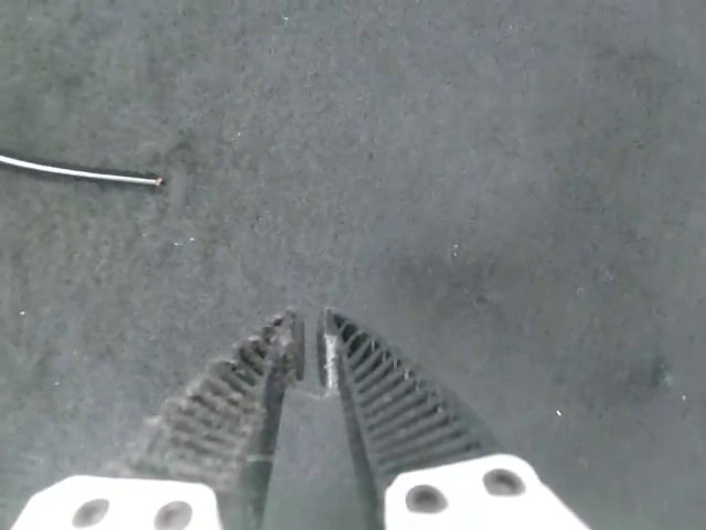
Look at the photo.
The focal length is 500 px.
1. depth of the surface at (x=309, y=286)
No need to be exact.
approximately 18 cm
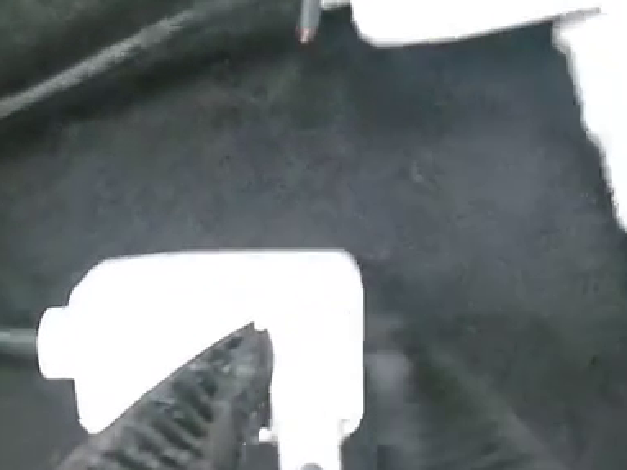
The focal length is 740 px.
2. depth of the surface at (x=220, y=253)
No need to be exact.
approximately 14 cm
